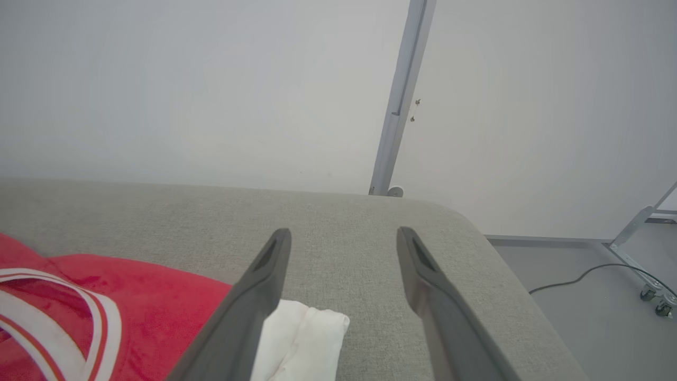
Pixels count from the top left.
3D dist the grey pole located at (402, 95) to pixel (539, 149) (centimetres)	43.1
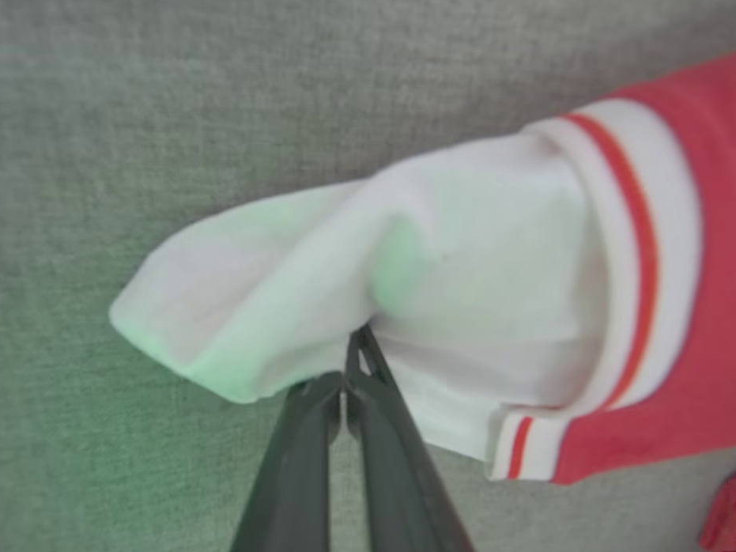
3D dist pixel (394, 128) to pixel (276, 55) (centimetres)	3.0
